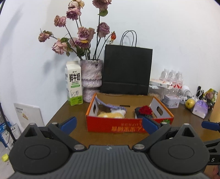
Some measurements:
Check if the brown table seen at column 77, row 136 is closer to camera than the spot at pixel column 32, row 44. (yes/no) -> yes
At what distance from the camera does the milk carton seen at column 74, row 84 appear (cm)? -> ~50.1 cm
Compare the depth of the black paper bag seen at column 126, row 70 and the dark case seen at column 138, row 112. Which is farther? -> the black paper bag
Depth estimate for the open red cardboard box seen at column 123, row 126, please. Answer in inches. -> ~13.2 in
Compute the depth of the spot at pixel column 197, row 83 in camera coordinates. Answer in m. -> ~0.633 m
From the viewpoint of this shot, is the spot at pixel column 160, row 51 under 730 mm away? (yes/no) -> yes
